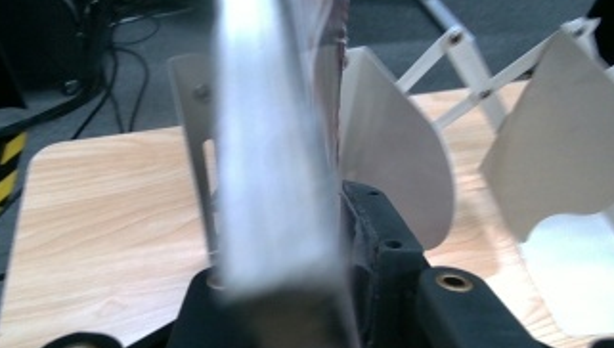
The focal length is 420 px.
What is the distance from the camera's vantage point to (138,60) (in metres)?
1.494

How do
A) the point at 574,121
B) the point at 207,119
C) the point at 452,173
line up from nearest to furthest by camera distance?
the point at 452,173, the point at 207,119, the point at 574,121

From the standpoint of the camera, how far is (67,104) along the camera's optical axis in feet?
4.223

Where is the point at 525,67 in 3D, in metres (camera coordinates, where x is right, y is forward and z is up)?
(0.143, 0.288, 0.070)

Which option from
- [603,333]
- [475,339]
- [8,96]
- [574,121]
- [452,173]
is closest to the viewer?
[475,339]

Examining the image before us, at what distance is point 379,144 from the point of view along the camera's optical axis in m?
0.239

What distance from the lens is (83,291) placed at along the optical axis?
0.284 metres

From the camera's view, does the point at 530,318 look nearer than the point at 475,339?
No

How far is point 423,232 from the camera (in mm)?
223

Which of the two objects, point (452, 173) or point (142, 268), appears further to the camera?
point (142, 268)

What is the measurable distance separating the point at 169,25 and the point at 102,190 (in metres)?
1.497

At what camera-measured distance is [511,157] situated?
319 millimetres

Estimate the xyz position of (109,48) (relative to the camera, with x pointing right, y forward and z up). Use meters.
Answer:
(-0.744, 1.530, 0.473)

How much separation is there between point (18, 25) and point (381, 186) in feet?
4.485

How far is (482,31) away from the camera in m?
1.751

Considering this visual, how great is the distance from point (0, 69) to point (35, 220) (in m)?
0.888

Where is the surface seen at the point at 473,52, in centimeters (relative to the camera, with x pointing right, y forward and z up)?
(10.3, 27.0, 7.5)

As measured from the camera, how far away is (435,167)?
0.652 ft

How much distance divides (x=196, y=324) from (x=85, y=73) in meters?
1.493

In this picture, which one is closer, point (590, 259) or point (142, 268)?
point (142, 268)

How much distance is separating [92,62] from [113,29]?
347mm

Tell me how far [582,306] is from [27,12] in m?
1.431

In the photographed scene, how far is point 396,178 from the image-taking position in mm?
232
